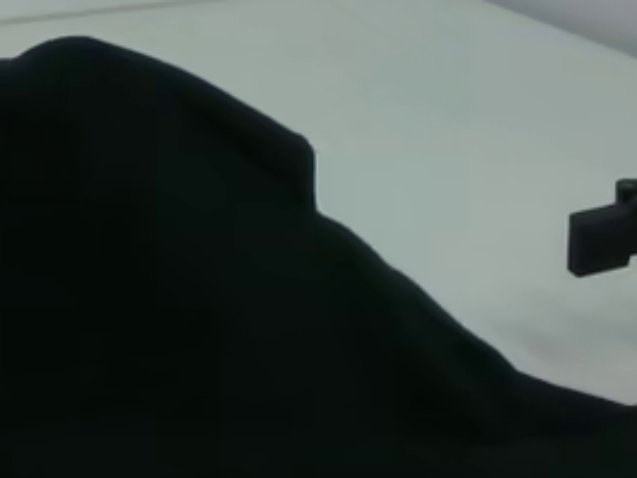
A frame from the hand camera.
Estimate the distance from the camera to pixel column 293, row 61. Reply in plain English.
The camera sees pixel column 293, row 61 at a depth of 68.2 centimeters.
what's the real distance pixel column 63, row 312 to the shirt @ column 20, row 372
Reply in plain English.
A straight line from pixel column 63, row 312 to the shirt @ column 20, row 372 would be 2.4 centimeters long.
Distance of the shirt @ column 20, row 372 from the lens? Reply in plain English.
The shirt @ column 20, row 372 lies at roughly 35.0 centimeters from the camera.
Which is further into the scene, pixel column 141, row 365 or pixel column 577, row 409? Reply in plain English.
Given pixel column 141, row 365 and pixel column 577, row 409, the farther one from the lens is pixel column 577, row 409.
distance camera pixel column 63, row 312
Reply in plain English.
Looking through the camera, pixel column 63, row 312 is about 36.8 centimeters away.
what depth is pixel column 541, row 457 at
Reply in plain English.
Pixel column 541, row 457 appears at a camera distance of 38.6 centimeters.
If I'm looking through this camera, how far away is pixel column 343, row 365? Reply in plain English.
In camera coordinates, pixel column 343, row 365 has a depth of 38.5 centimeters.
Estimate the true distance between pixel column 141, row 365 and pixel column 577, row 409. Reply in plain English.
From pixel column 141, row 365 to pixel column 577, row 409 it is 12.9 centimeters.
